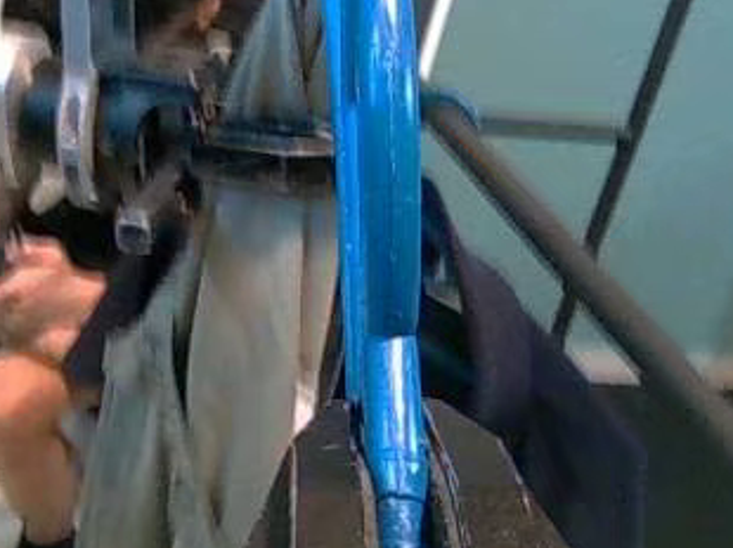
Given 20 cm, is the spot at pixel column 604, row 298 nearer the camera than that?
no

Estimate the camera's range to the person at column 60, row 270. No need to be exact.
The depth of the person at column 60, row 270 is 96 cm.

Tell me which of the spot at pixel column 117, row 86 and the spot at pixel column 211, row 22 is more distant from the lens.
Ranking the spot at pixel column 117, row 86 and the spot at pixel column 211, row 22 by depth, the farther comes out as the spot at pixel column 211, row 22.

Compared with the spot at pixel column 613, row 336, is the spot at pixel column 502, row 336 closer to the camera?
no

